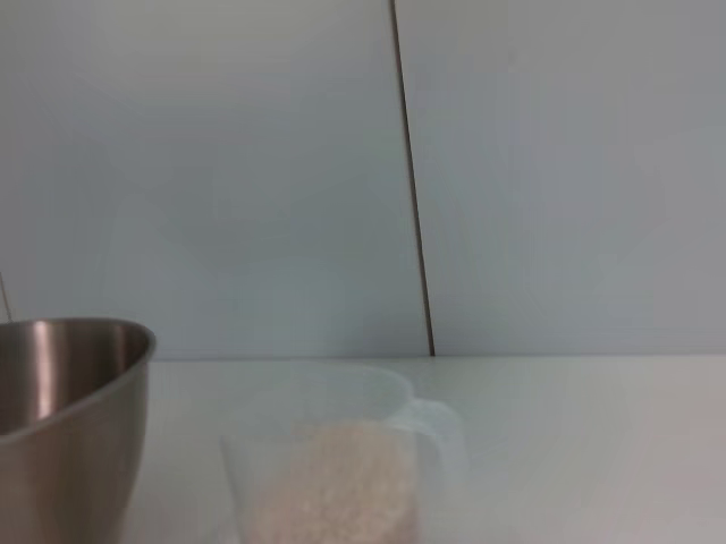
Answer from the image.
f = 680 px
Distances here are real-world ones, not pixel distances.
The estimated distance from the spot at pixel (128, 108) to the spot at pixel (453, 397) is 339 millimetres.
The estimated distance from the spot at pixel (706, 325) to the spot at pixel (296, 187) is 301 millimetres.
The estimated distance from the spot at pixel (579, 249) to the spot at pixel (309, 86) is 222 millimetres.
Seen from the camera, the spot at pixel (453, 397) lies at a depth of 458 millimetres.
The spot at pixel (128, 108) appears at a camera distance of 549 millimetres.
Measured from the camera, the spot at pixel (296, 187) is 516 millimetres away.
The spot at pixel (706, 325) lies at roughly 460 millimetres from the camera.
